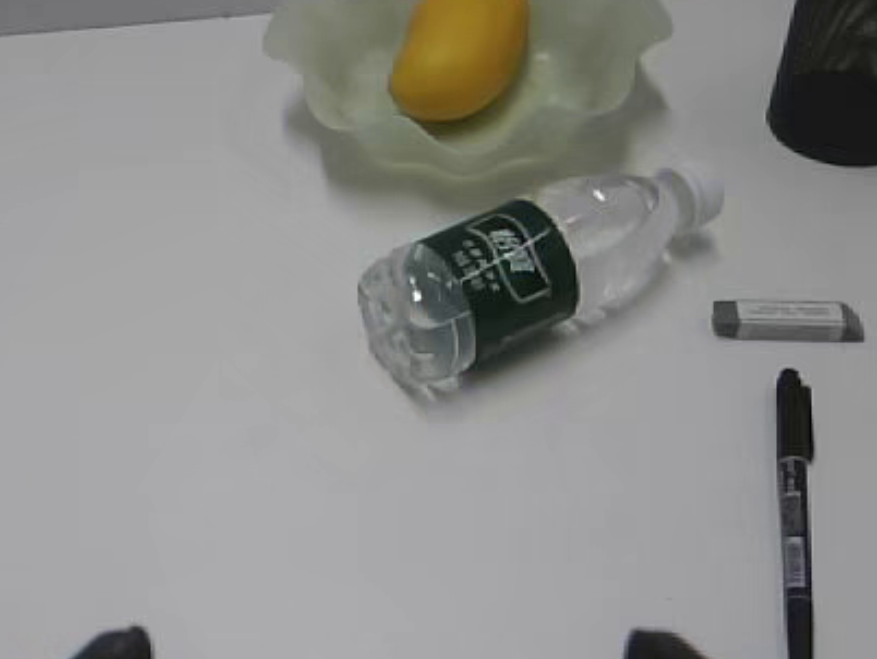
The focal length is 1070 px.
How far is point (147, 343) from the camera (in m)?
0.495
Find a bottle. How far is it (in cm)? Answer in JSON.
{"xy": [572, 249], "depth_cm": 44.8}
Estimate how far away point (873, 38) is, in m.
0.501
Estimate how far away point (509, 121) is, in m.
0.587
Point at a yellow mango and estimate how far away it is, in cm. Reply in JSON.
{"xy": [467, 33], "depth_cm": 56.1}
